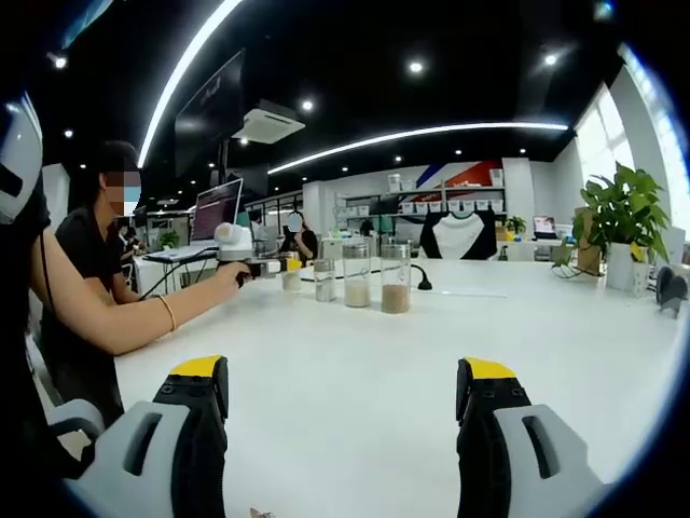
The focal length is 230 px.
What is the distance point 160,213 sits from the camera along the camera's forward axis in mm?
4593

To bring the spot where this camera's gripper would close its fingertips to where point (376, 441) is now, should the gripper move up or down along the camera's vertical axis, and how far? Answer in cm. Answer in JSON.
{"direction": "down", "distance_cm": 8.1}

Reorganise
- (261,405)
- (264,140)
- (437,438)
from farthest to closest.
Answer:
(264,140) > (261,405) > (437,438)

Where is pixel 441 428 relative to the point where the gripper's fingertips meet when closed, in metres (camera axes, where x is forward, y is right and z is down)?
(0.001, 0.067, 0.078)

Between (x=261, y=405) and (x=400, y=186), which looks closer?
(x=261, y=405)

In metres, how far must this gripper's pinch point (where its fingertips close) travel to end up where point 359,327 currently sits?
0.228

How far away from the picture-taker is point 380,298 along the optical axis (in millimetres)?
496

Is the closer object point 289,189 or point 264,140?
point 264,140

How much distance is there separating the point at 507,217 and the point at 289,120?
4.466 metres

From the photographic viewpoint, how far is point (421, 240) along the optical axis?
127.6 centimetres

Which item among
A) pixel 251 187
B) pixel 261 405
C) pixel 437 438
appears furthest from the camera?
pixel 251 187

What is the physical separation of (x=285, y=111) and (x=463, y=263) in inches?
117.99

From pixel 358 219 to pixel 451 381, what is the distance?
18.385ft

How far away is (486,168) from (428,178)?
150.2cm

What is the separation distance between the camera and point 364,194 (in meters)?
5.538

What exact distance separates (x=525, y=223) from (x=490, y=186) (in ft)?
7.087

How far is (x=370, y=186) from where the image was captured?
18.293ft

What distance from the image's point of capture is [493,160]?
4037mm

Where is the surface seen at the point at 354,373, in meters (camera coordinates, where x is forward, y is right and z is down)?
(0.225, 0.014, 0.125)

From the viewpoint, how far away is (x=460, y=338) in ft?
0.902

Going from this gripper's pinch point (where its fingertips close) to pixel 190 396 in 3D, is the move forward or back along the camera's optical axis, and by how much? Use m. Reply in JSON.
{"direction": "back", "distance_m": 0.065}

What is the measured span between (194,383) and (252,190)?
2111 millimetres

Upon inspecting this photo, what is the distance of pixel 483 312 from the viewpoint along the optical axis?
0.351 metres

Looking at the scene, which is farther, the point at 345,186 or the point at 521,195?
the point at 345,186

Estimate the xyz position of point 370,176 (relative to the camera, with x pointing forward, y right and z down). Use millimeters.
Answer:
(5569, 750, -2133)

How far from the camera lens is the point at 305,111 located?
3046 millimetres

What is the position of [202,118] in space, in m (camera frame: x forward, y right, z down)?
(0.650, -0.554, -0.562)
